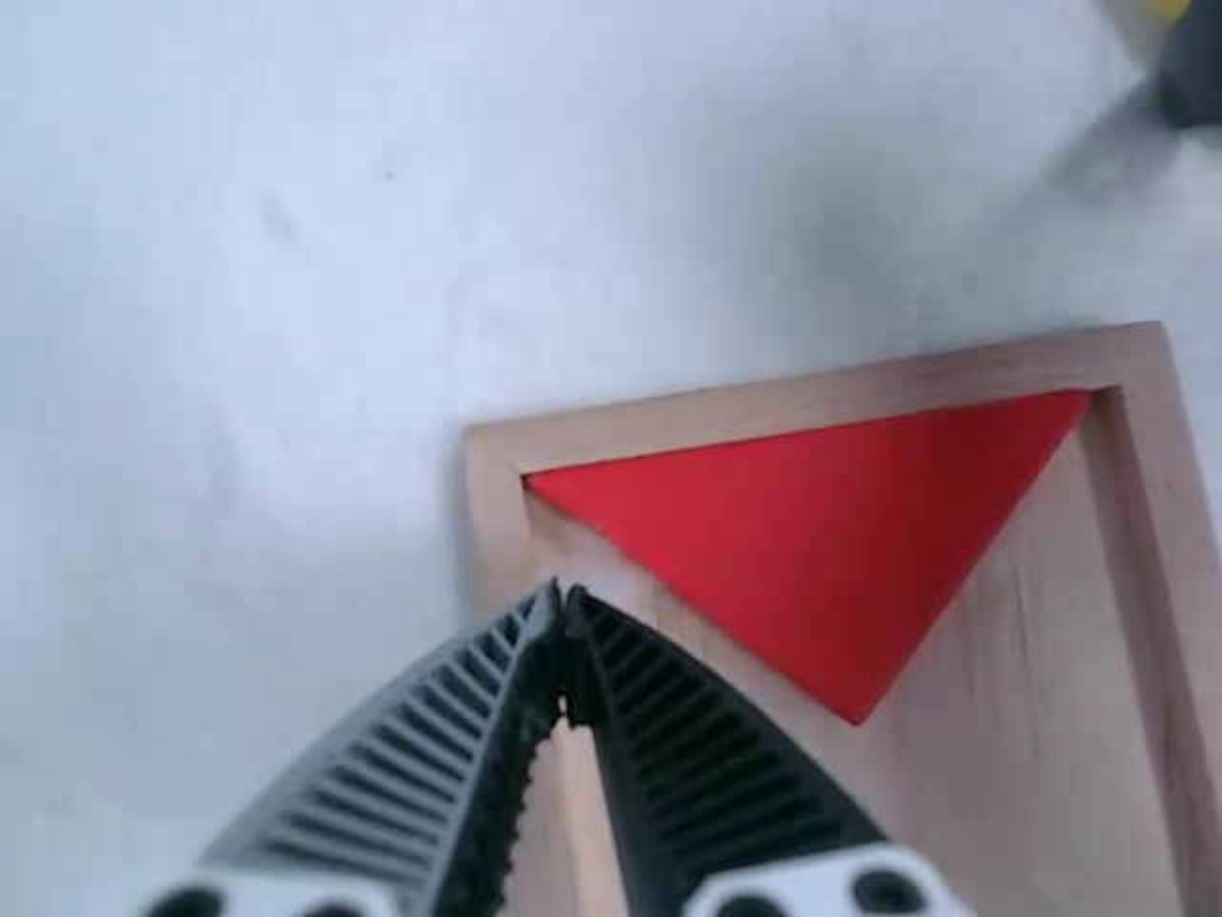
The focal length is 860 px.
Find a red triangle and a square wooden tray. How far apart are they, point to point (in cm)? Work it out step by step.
Red triangle: at (825, 533), depth: about 14.6 cm
Square wooden tray: at (749, 400), depth: about 14.9 cm
Difference in the image plane: about 2.6 cm
Depth difference = 14.9 - 14.6 = 0.3 cm
Total distance = sqrt(difference in the image plane^2 + depth difference^2) = sqrt(2.6^2 + 0.3^2) = 2.6 cm
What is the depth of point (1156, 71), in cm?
16.1
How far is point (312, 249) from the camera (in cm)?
16.2
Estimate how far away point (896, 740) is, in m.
0.15
